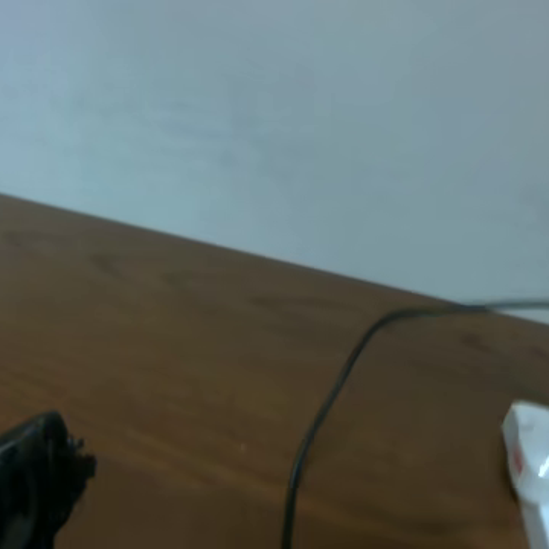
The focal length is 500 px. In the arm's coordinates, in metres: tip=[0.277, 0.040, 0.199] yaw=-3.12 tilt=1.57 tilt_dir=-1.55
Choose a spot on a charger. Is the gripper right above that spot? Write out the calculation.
Charger: pixel (330, 403)
Going straight down, the gripper lands: below the image
Error right in the image ≈ 0.042 m
Error up in the image ≈ 0.253 m
Image right, in the arm's axes = (cos(yaw), sin(yaw)) = (cos(-3.12), sin(-3.12)) = (-1.000, -0.022)
Image up, in the arm's axes = (-sin(yaw), cos(yaw)) = (0.022, -1.000)
Move = error right × image right + error up × image up = 0.042 × (-1.000, -0.022) + 0.253 × (0.022, -1.000) = (-0.036, -0.254) m
Target = tip + move = (0.277, 0.040) + (-0.036, -0.254) = (0.241, -0.214) m
Length of the move = √((-0.036)² + (-0.254)²) = 0.257 m
Lined up (within 0.02 m)? 0.257 ≥ 0.02, so no
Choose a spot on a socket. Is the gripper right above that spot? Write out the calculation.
Socket: pixel (536, 473)
Going straight down, the gripper lands: below the image
Error right in the image ≈ 0.167 m
Error up in the image ≈ 0.160 m
Image right, in the arm's axes = (cos(yaw), sin(yaw)) = (cos(-3.12), sin(-3.12)) = (-1.000, -0.022)
Image up, in the arm's axes = (-sin(yaw), cos(yaw)) = (0.022, -1.000)
Move = error right × image right + error up × image up = 0.167 × (-1.000, -0.022) + 0.160 × (0.022, -1.000) = (-0.163, -0.164) m
Target = tip + move = (0.277, 0.040) + (-0.163, -0.164) = (0.114, -0.124) m
Length of the move = √((-0.163)² + (-0.164)²) = 0.231 m
Lined up (within 0.02 m)? 0.231 ≥ 0.02, so no
